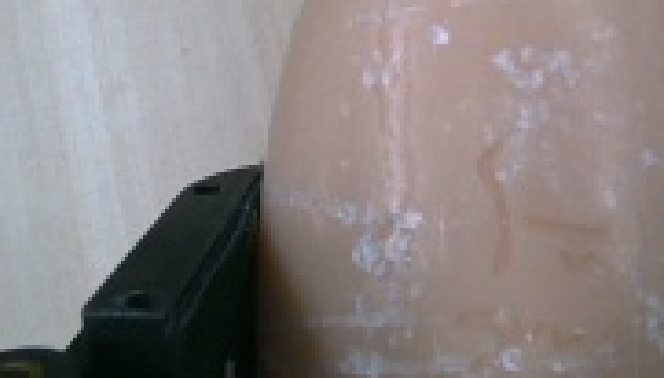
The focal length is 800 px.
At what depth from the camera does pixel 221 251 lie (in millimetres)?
79

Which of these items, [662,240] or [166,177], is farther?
[166,177]

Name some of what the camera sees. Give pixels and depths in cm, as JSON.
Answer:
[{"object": "soap bar", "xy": [511, 233], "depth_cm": 7.1}]

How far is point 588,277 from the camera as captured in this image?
7.0cm

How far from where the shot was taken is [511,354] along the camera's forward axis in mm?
70

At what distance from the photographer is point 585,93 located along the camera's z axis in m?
0.071

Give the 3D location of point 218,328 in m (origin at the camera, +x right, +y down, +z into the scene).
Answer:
(-0.010, 0.013, 0.076)

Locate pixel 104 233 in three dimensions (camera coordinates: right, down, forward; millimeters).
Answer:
(-55, 11, 202)

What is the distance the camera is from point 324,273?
0.077 meters

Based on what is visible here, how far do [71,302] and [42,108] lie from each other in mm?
49

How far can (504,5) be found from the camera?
0.238 ft

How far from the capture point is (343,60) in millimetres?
78

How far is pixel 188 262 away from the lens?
75mm

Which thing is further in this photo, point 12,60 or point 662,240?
point 12,60

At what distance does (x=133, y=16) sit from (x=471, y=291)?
0.157 meters

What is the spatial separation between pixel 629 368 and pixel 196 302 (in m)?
0.039

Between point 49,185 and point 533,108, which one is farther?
point 49,185

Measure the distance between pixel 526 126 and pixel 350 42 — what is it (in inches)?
0.75
